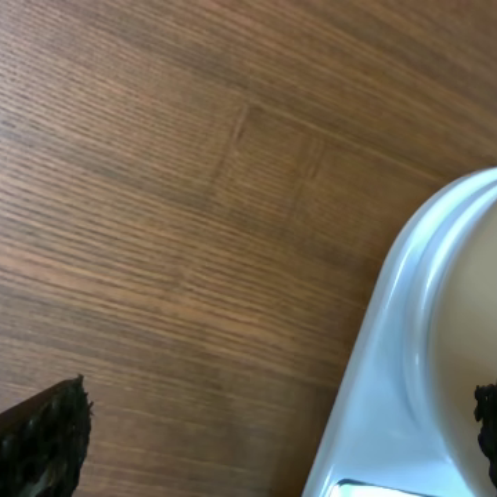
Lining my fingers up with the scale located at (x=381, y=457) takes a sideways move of 3.7 centimeters right.
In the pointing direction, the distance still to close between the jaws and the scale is 5.9 centimeters.
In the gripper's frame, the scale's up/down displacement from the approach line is 8.9 centimeters down.
